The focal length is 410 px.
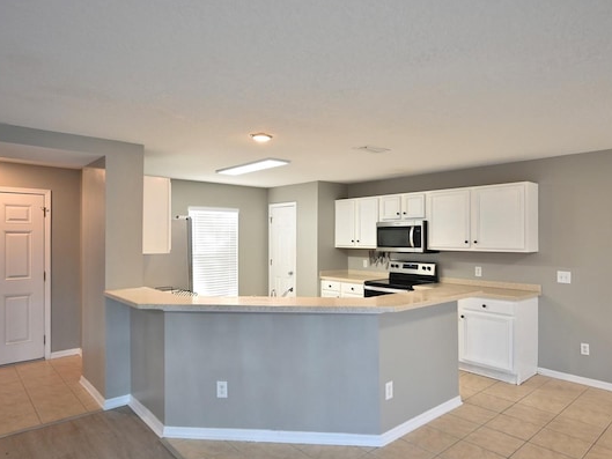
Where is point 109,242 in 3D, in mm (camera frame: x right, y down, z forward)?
(-1717, 113, 3530)

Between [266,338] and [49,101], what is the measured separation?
212cm

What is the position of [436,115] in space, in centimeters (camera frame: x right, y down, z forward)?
(91, -80, 286)

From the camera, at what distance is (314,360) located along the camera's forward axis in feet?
9.55

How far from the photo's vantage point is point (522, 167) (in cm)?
462

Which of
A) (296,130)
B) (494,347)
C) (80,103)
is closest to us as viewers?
(80,103)

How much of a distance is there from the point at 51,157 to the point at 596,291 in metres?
5.35

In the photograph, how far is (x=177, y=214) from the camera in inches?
242

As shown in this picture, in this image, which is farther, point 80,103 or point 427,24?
point 80,103

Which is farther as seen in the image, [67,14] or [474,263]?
[474,263]

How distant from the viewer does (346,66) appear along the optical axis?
2.06 m

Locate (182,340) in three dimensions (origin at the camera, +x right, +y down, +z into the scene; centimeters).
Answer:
(-92, 82, 299)

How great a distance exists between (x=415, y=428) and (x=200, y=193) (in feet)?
15.0

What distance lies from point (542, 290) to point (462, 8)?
12.5 ft

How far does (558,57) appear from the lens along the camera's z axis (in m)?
1.98

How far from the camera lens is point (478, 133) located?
3370 millimetres

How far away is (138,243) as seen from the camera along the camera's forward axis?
371 cm

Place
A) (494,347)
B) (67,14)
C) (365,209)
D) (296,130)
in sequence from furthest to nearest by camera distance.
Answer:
(365,209) > (494,347) > (296,130) > (67,14)

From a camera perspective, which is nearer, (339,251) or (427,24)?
(427,24)

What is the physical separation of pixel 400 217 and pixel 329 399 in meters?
3.16

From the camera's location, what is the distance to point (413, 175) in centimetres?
563

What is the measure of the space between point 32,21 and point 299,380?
254 cm

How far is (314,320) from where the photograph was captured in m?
2.91
